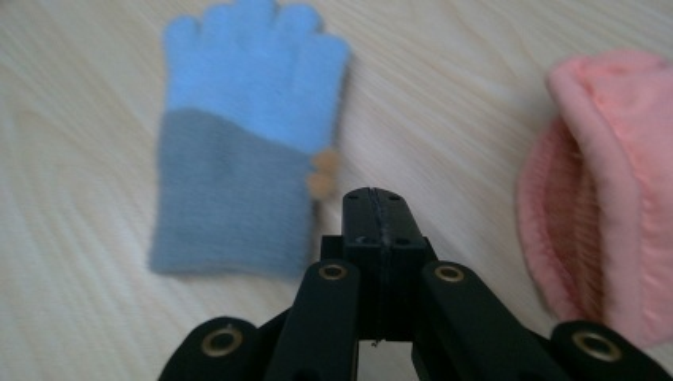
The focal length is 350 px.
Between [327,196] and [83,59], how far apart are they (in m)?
0.138

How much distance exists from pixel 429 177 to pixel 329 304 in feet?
0.294

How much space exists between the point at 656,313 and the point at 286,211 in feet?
0.395

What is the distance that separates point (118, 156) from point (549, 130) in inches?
6.95

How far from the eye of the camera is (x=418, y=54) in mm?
159

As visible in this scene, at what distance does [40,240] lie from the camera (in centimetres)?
13.3

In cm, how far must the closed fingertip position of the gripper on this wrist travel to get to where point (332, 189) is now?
2.7

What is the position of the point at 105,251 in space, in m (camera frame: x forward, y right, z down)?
(0.131, -0.088, 0.023)

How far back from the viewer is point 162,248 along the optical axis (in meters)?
0.129

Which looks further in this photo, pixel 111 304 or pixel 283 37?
pixel 283 37

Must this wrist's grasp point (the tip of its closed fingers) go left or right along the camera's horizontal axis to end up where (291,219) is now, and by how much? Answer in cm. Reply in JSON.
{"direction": "left", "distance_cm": 2.6}

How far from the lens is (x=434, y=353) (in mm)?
65

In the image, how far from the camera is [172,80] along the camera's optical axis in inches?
5.86

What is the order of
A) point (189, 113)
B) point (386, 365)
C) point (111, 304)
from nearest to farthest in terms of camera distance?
point (386, 365) < point (111, 304) < point (189, 113)

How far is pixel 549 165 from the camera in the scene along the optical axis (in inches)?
4.98

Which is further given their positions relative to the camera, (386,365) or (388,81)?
(388,81)

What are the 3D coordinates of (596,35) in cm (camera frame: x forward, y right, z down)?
(15.9, 12.1, -7.2)

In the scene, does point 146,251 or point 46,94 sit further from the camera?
point 46,94

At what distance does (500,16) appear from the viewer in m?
0.165

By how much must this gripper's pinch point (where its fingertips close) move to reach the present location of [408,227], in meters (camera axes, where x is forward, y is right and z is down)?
(-0.031, 0.008, 0.002)

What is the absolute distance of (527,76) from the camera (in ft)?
0.501

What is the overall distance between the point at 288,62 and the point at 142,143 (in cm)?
7.2

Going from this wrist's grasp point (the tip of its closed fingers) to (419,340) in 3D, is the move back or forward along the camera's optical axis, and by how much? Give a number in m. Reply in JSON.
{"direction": "back", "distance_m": 0.041}

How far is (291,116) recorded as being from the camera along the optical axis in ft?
0.476

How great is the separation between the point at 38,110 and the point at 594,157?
219mm

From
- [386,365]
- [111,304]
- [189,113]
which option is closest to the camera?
[386,365]

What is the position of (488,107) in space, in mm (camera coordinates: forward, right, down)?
(148, 65, -36)
